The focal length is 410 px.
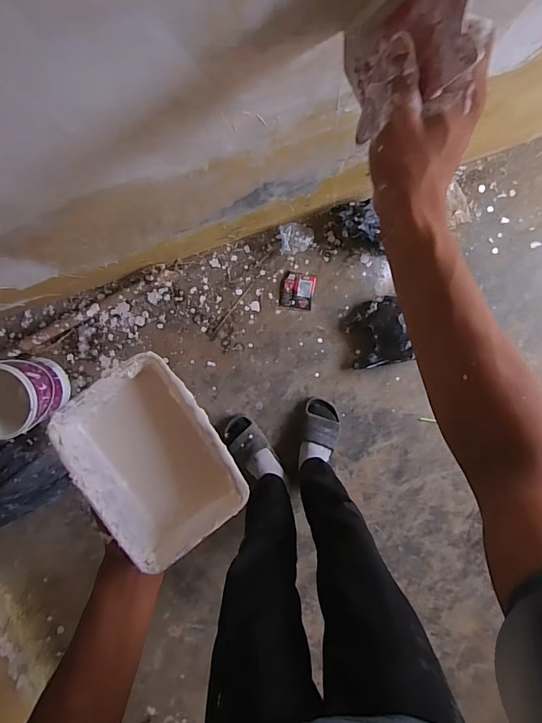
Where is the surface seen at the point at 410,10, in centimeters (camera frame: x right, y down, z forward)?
(9.9, -25.0, 29.1)

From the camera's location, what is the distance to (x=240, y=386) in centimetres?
113.9

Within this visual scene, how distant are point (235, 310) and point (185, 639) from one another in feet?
3.196

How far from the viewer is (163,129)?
42.7cm

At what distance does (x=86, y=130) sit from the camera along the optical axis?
0.378 metres

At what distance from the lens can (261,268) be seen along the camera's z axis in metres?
1.100

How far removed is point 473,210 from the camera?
1.075 m

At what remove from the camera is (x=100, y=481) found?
1.255 feet

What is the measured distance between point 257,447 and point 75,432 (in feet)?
2.436

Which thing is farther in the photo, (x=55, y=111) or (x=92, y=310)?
(x=92, y=310)

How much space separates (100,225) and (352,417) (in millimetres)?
802

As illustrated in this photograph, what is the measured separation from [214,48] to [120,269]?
81.3cm

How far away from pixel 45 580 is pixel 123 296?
87.8 cm

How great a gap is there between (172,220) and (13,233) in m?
0.256

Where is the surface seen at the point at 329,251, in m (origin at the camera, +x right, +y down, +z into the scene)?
(0.154, -0.292, 1.087)

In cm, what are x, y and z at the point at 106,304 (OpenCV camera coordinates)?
(-44.0, -15.2, 109.3)

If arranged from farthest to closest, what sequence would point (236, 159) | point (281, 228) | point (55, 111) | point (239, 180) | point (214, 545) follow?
point (214, 545) → point (281, 228) → point (239, 180) → point (236, 159) → point (55, 111)

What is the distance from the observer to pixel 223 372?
3.735 ft

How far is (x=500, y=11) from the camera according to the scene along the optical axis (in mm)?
395

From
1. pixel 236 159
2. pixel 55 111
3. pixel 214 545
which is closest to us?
pixel 55 111

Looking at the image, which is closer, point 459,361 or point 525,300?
point 459,361

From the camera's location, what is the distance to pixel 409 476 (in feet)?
3.788

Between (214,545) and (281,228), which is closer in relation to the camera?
(281,228)
